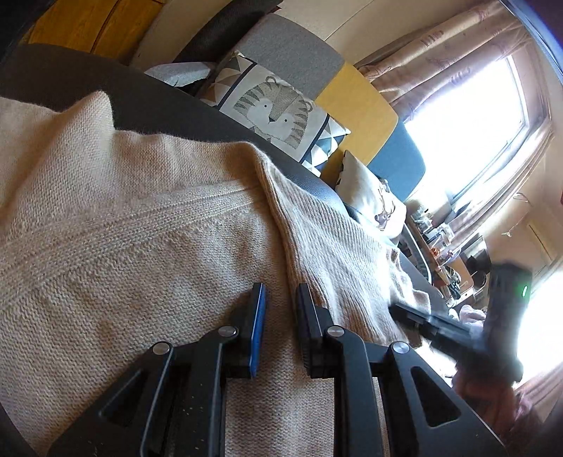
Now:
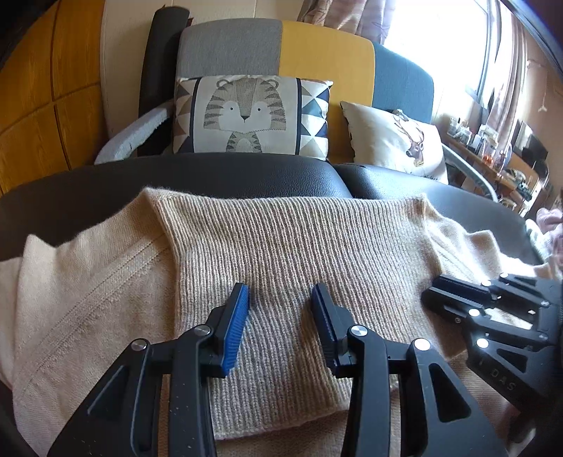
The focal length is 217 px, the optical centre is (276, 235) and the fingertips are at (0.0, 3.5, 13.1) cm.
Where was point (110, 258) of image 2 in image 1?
[201, 180]
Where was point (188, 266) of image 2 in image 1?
[287, 227]
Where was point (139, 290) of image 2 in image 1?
[243, 226]
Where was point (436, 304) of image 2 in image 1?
[400, 315]
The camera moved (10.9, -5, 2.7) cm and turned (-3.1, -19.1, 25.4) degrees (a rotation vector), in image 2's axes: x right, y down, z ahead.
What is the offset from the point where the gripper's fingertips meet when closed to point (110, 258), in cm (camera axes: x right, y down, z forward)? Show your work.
Same point in image 1: (201, 180)
Lens distortion: too large to triangulate
Estimated depth ≈ 13.0 cm
Right of the camera ≈ -12.8 cm
Down from the camera ≈ 1.8 cm
Offset = (right, down, depth) - fingertips = (-12.8, 1.8, 13.0) - (0.0, 3.5, 13.1) = (-12.8, -1.7, -0.1) cm
Between the fingers? no
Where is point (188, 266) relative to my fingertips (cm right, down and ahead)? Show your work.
Same point in image 1: (287, 227)
Lens distortion: small
With the camera's turn undone = (287, 227) rotated by (3.1, 19.1, -25.4) degrees = (354, 194)
Shift in x = 354 - 188 = 166 px
Pixels from centre = 354 - 276 = 78 px
Depth = (focal length × move right - pixels from centre × move ahead) / shift = (217 × 10.9 - 78 × 2.7) / 166 = (2365.3 - 210.6) / 166 = 2154.7 / 166 = 13.0 cm
Right of the camera ≈ -5.7 cm
Down from the camera ≈ 2.0 cm
Offset = (right, down, depth) - fingertips = (-5.7, 2.0, 13.0) - (0.0, 3.5, 13.1) = (-5.7, -1.5, -0.1) cm
Between the fingers? no
